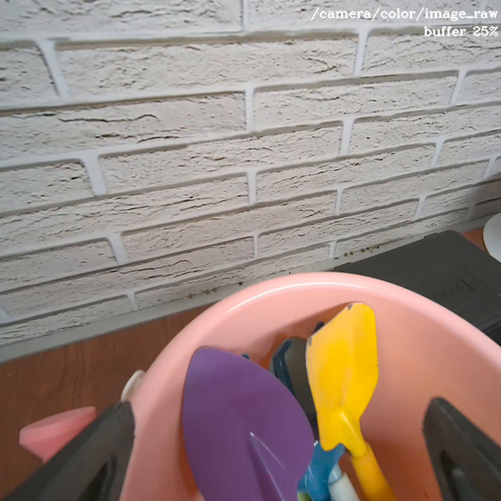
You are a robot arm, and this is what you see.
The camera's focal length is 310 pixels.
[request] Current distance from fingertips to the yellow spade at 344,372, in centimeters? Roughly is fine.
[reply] My estimate: 11 cm.
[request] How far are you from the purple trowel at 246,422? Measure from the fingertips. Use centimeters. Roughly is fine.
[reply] Roughly 9 cm.
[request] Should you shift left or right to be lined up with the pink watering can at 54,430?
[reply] Pretty sure it's left.
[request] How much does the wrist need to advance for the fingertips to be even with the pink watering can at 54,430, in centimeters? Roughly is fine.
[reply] The pink watering can at 54,430 is 7 cm ahead.
